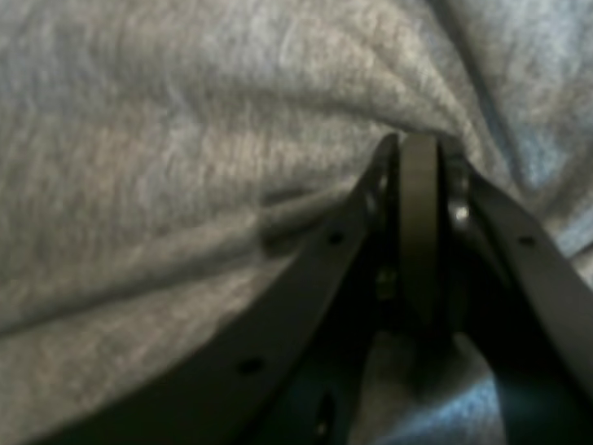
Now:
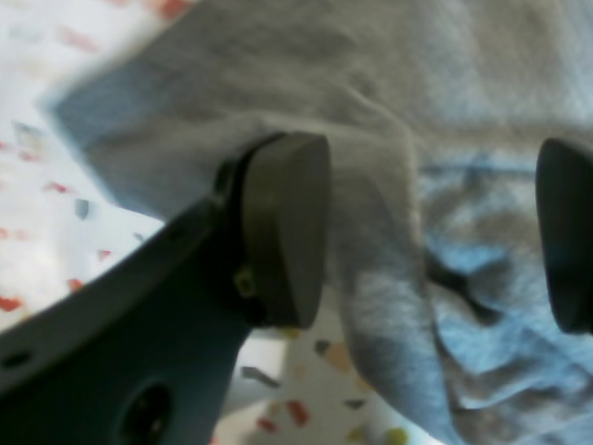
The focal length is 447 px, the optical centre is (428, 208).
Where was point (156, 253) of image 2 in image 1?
on the gripper
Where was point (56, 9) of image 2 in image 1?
out of view
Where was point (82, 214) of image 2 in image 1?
out of view
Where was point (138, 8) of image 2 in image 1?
out of view
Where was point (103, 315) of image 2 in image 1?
on the gripper
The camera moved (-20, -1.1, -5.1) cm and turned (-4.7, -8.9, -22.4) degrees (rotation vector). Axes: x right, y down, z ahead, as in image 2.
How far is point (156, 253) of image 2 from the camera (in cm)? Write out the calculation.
Same point in image 1: it moves with the camera, so can't triangulate
Depth ≈ 7.3 cm
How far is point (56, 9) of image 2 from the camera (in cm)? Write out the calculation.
Same point in image 1: out of view, so can't triangulate
Depth ≈ 19.8 cm
